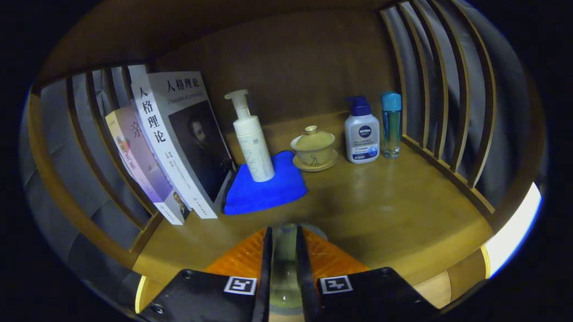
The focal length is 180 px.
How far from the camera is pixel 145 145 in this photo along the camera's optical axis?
8.36 inches

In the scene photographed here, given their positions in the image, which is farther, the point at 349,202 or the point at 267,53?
the point at 267,53

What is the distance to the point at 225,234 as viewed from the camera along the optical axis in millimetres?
234

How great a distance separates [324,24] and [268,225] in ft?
1.410

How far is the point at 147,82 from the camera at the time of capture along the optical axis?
0.156 metres

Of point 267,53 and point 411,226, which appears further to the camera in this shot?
point 267,53

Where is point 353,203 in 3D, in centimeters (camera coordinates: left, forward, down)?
(-9.6, 24.2, 7.0)

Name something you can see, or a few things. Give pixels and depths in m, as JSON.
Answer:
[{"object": "white lotion bottle", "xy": [362, 131], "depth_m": 0.288}, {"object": "blue-capped bottle", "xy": [391, 124], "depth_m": 0.280}, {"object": "blue cloth", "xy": [266, 187], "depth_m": 0.286}, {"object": "saucer", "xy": [329, 162], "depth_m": 0.325}, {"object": "white pump bottle", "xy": [253, 143], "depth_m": 0.289}, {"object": "wooden countertop", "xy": [387, 212], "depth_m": 0.208}]

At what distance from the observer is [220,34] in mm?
269

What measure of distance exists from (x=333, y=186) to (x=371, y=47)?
0.332 metres

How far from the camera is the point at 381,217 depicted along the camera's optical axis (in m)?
0.204

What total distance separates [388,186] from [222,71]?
0.397 m

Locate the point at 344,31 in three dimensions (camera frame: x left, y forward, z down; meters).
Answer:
(-0.119, 0.260, -0.300)

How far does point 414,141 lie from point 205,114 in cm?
43.2

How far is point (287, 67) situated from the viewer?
314 mm

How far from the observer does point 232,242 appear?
0.220 meters

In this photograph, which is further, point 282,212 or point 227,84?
point 227,84

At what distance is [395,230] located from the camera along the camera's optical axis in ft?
0.579
